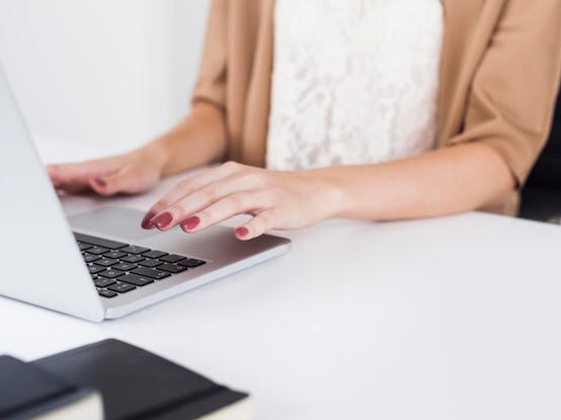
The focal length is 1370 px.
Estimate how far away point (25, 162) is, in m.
0.98
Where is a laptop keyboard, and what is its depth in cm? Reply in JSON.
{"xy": [128, 264], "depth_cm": 117.6}
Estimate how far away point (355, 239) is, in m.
1.32
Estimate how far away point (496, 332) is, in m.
1.09
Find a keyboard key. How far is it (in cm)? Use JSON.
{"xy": [99, 241], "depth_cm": 124.2}
